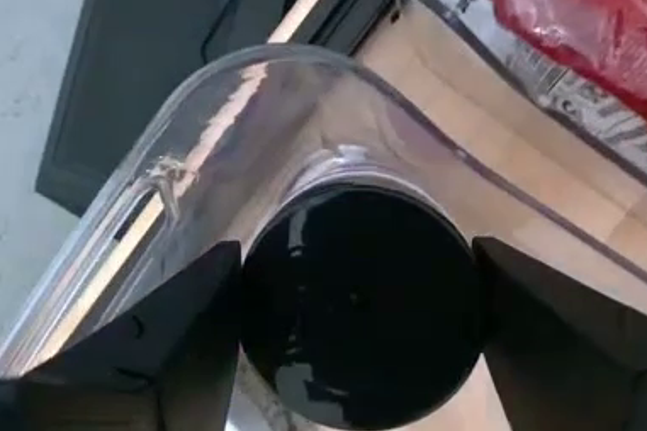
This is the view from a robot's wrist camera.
**Question:** Before I do anything, I need to know how wide the black lid at (355,309) is. A rough figure will do.
**Answer:** The black lid at (355,309): about 0.04 meters.

**Question:** how far away is the black lid at (355,309) from the camera in this shot
A rough figure will do.
**Answer:** I'd say 0.09 meters.

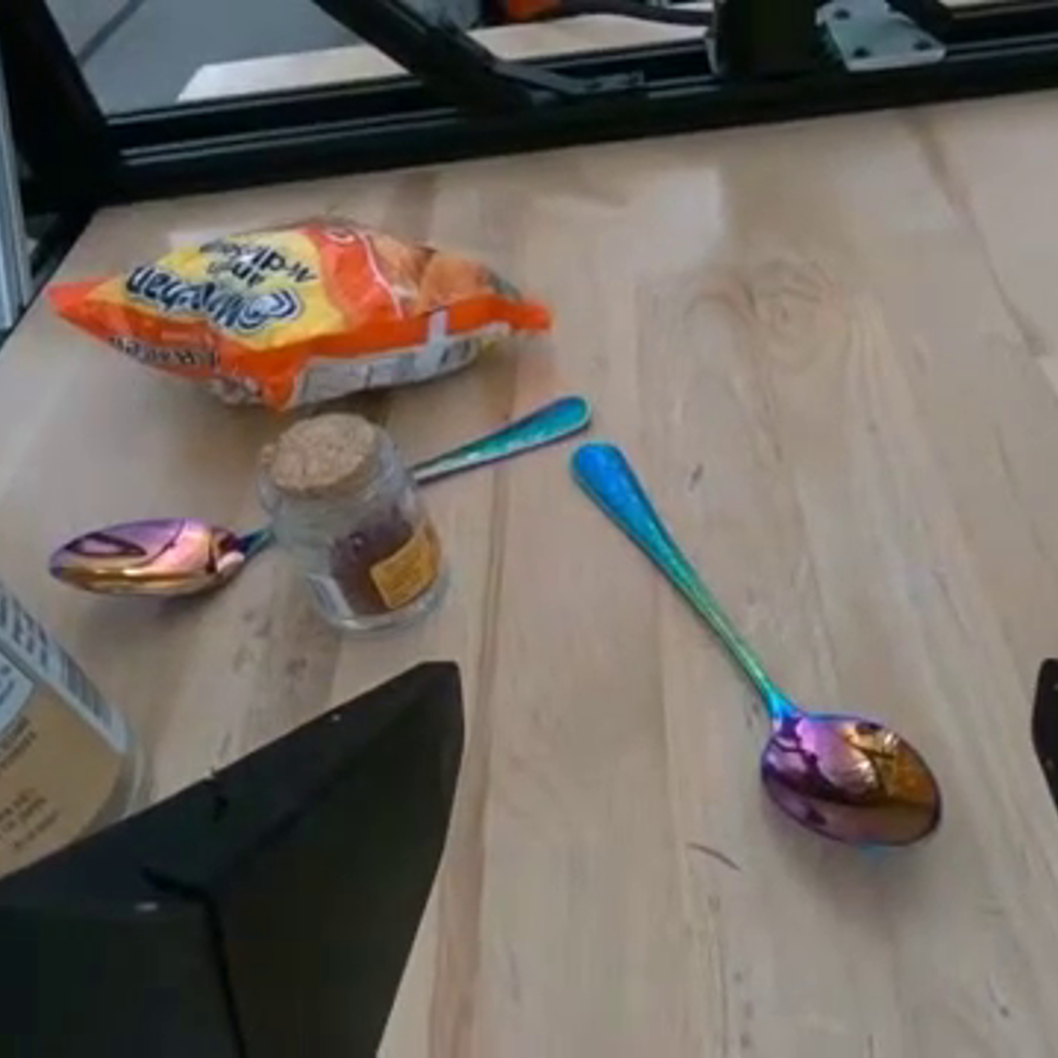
**Question:** Before I do anything, I need to know how wide the small cork-topped spice jar at (345,515) is. A rough figure will do.
**Answer:** The small cork-topped spice jar at (345,515): about 0.04 meters.

**Question:** how far away is the small cork-topped spice jar at (345,515) from the camera in this shot
A rough figure will do.
**Answer:** I'd say 0.25 meters.

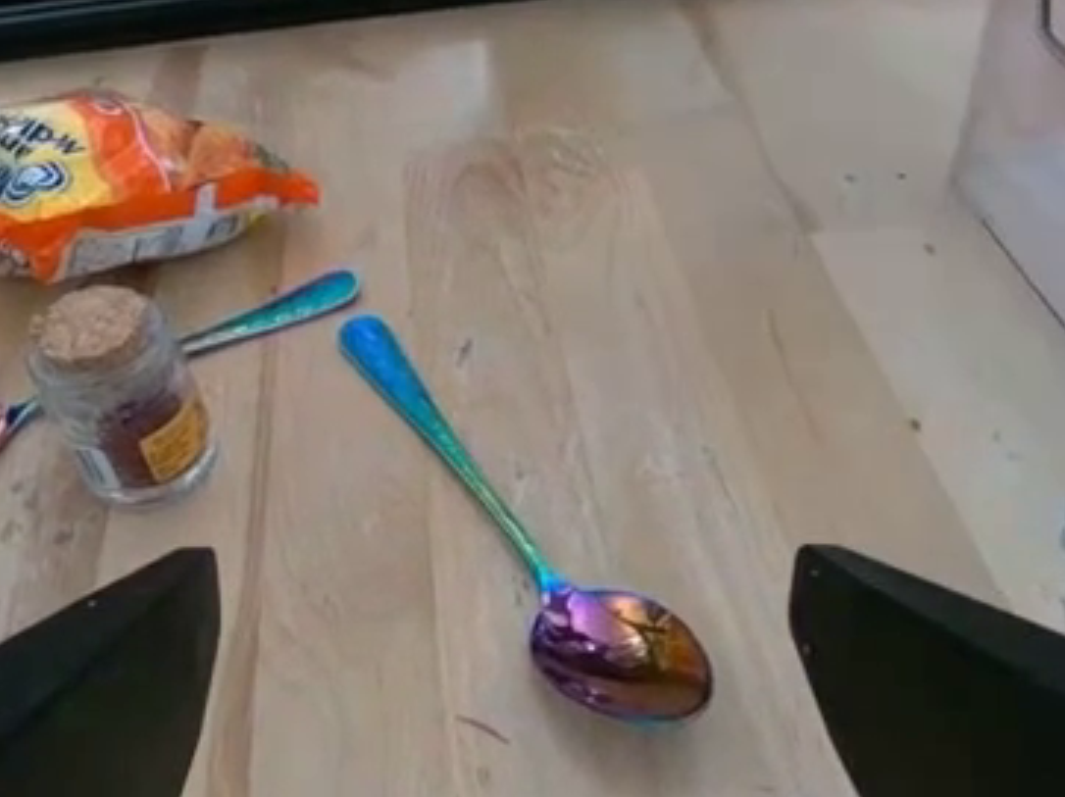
**Question:** Before I do anything, I need to know how wide the small cork-topped jar at (119,395) is. A rough figure will do.
**Answer:** The small cork-topped jar at (119,395): about 0.04 meters.

**Question:** how far away is the orange snack packet at (69,180) from the camera in this shot
A rough figure will do.
**Answer:** I'd say 0.30 meters.

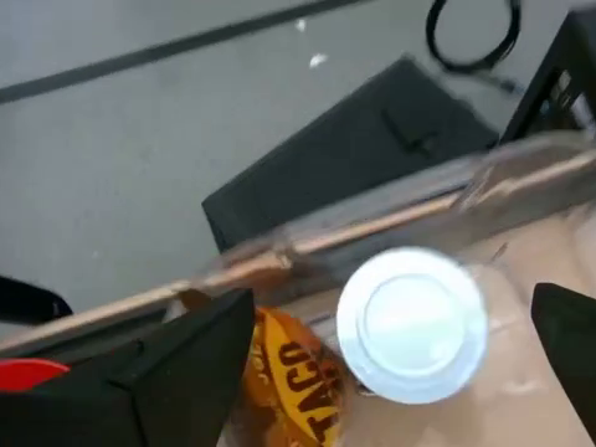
**Question:** Before I do anything, I need to know how wide the white-capped seasoning jar at (412,325) is. A rough figure will do.
**Answer:** The white-capped seasoning jar at (412,325): about 0.05 meters.

**Question:** how far away is the white-capped seasoning jar at (412,325) from the camera in this shot
A rough figure will do.
**Answer:** I'd say 0.12 meters.

